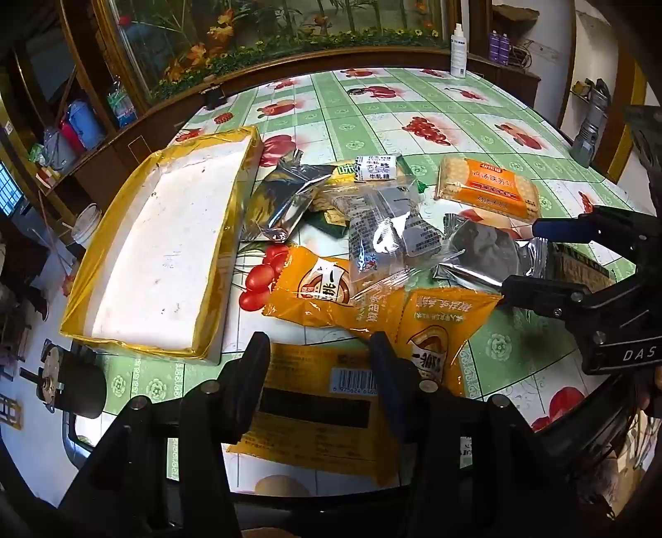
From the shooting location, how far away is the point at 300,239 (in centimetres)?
21.4

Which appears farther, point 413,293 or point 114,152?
point 114,152

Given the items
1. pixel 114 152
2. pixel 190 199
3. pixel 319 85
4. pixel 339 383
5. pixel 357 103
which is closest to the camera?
pixel 339 383

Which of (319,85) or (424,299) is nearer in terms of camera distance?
(424,299)

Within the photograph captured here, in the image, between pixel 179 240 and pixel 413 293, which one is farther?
pixel 179 240

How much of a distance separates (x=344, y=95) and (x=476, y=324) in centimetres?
47.6

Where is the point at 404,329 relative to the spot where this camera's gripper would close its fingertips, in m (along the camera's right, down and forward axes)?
(0.050, -0.001, 0.010)

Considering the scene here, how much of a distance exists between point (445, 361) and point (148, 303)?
0.24 meters

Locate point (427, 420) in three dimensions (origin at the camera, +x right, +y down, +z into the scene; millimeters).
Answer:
(32, 44, 61)

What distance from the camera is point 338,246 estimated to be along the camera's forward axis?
204 millimetres

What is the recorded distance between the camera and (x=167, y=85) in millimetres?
921

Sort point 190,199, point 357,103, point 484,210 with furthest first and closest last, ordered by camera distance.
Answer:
point 357,103, point 190,199, point 484,210

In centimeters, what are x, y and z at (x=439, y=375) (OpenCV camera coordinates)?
(6.2, 5.3, 11.4)

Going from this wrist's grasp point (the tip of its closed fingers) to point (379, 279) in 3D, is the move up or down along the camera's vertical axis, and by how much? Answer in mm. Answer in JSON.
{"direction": "up", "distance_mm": 30}

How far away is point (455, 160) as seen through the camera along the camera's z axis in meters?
0.22

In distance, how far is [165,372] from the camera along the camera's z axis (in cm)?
16.3

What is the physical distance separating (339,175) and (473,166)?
5.64 inches

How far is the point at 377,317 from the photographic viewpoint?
150 mm

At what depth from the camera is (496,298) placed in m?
0.11

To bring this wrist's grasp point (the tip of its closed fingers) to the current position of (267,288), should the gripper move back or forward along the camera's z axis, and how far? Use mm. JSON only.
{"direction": "forward", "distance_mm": 62}

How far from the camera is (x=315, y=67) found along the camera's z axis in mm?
975

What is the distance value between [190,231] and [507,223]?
0.32m

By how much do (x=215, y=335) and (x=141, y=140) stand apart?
59.71 inches

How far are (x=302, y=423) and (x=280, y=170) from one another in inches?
7.68

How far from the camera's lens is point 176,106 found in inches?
39.12

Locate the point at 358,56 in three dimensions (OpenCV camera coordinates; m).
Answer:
(0.201, -1.088, 0.936)

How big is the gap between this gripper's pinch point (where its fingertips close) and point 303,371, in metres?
0.03
